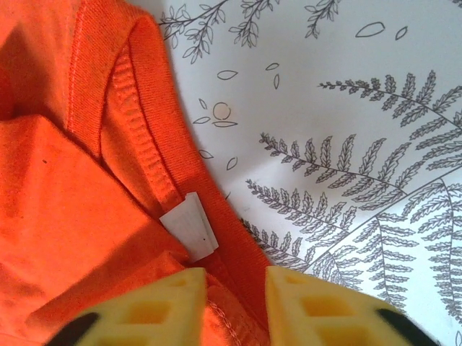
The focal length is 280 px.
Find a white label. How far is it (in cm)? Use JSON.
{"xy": [189, 227], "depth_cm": 12.2}
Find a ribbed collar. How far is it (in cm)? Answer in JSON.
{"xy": [156, 144], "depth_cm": 12.2}
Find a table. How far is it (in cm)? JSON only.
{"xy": [346, 108], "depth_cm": 9.9}
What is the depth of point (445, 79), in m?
0.09
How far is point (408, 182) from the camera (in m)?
0.10
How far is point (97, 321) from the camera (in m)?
0.06
